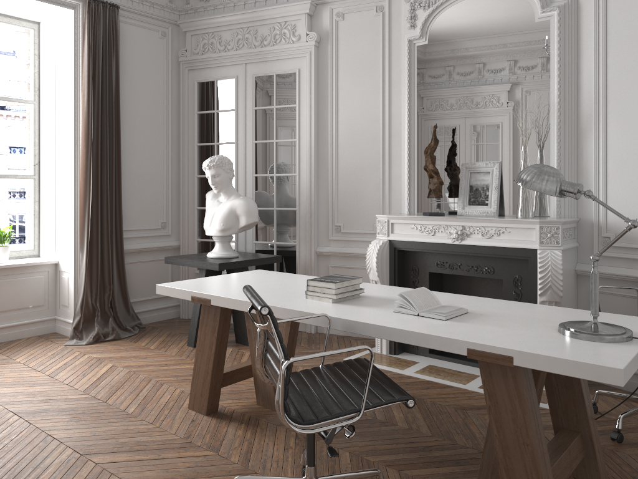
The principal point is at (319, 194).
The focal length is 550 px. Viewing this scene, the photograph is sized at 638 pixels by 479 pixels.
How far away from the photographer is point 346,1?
5.16m

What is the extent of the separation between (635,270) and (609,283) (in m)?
0.21

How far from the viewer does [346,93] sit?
203 inches

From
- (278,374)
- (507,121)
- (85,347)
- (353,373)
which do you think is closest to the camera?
(278,374)

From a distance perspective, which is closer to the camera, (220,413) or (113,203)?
(220,413)

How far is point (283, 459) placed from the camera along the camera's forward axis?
2.73 m

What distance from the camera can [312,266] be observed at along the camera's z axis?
5.21 metres

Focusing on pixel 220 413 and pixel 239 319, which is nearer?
pixel 220 413

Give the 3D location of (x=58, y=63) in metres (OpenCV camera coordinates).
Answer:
(-2.49, -1.25, 5.25)

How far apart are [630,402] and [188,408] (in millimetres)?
2771

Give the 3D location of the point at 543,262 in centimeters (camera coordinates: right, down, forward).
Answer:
(148, 45, 364)

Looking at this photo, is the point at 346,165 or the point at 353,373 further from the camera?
the point at 346,165

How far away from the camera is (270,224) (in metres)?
5.43

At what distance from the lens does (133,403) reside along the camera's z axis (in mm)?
3458

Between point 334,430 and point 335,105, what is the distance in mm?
3580

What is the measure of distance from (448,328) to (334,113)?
10.5 ft

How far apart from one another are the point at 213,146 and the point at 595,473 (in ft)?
14.3

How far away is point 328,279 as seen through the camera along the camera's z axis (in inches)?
118

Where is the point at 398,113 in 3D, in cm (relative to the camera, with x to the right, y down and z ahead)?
(71, -73, 495)

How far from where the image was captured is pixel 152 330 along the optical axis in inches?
210

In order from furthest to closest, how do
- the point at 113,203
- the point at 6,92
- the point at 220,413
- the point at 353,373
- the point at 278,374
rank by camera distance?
the point at 6,92 → the point at 113,203 → the point at 220,413 → the point at 353,373 → the point at 278,374

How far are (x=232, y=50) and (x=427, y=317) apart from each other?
12.9ft

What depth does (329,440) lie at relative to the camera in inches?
80.6
